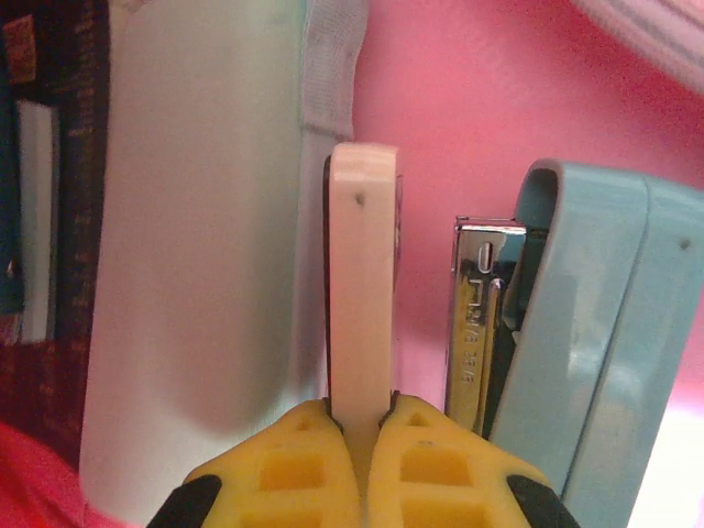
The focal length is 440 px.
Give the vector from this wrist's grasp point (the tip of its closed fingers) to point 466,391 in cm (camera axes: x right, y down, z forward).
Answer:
(2.4, -0.7, 0.5)

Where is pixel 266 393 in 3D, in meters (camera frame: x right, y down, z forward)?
(-0.023, 0.033, 0.115)

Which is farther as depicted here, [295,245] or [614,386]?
[295,245]

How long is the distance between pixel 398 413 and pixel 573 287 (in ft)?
0.132

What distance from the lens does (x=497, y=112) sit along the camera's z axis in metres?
0.132

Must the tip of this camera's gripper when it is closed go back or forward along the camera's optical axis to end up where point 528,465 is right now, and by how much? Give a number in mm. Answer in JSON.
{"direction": "back", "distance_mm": 29}

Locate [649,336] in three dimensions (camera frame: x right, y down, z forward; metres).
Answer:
(0.056, 0.013, 0.081)

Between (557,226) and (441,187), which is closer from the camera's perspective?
(557,226)

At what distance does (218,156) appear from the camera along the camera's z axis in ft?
0.370

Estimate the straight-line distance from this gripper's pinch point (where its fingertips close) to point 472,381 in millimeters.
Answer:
27

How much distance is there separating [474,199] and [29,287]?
157 mm

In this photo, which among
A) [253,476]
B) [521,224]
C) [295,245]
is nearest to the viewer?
[253,476]

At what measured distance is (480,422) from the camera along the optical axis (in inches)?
3.84

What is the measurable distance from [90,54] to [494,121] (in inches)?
5.40

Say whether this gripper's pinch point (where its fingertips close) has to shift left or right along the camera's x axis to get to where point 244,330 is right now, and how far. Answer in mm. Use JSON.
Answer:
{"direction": "left", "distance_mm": 30}

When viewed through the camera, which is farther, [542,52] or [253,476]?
[542,52]

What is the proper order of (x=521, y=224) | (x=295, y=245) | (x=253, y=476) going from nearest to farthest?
(x=253, y=476)
(x=521, y=224)
(x=295, y=245)

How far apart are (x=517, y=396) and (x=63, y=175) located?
164mm

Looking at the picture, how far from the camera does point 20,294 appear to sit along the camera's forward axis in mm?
152

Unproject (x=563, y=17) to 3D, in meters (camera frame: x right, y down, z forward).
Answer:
(0.060, -0.072, 0.122)

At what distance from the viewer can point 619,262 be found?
78 mm

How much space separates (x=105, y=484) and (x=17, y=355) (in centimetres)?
8.2

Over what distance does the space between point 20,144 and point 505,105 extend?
163mm

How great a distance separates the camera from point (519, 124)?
13.0cm

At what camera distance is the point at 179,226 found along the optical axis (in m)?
0.117

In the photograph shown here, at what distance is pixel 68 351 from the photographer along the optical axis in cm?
15.8

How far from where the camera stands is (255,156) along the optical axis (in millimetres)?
111
